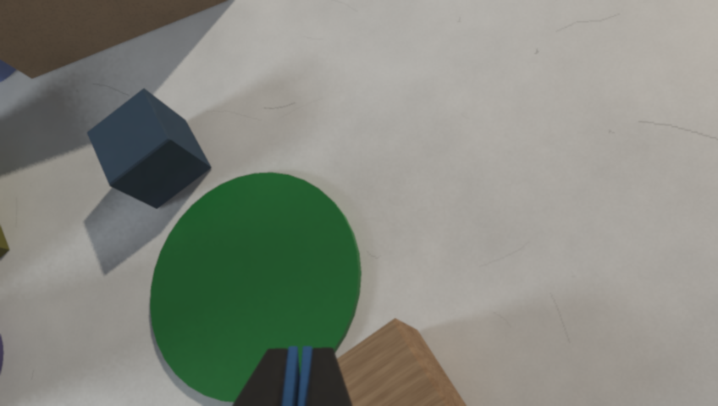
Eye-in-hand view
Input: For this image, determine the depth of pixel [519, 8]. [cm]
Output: Roughly 25.1 centimeters.
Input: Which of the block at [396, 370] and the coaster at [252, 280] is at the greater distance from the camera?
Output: The coaster.
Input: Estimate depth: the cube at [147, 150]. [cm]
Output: That's 24.7 centimeters.
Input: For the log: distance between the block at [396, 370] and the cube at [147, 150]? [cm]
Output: Close to 14.6 centimeters.
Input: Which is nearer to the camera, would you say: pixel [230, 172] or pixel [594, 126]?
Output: Going with pixel [594, 126].
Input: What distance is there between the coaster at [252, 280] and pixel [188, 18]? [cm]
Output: Somewhere around 16.2 centimeters.
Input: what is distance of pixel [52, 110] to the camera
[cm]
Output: Looks like 32.6 centimeters.
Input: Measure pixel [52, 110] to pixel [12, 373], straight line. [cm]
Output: Approximately 14.7 centimeters.
